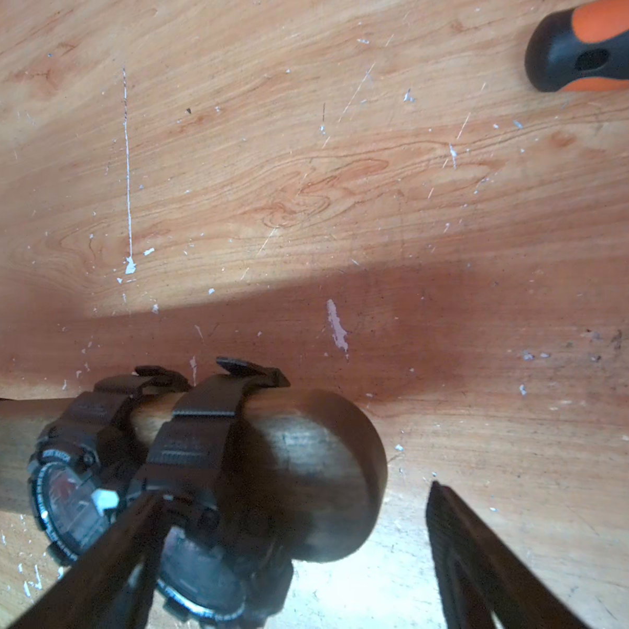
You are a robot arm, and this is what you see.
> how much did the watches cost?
Can't tell their price from a photo.
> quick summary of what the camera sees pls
Two dark sport watches are strapped around a rounded wooden bar above a scratched wood-grain surface, with an orange and black handle at the top right and dark gripper fingers at the bottom edge.
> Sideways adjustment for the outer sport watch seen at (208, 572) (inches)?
left: 1.0in
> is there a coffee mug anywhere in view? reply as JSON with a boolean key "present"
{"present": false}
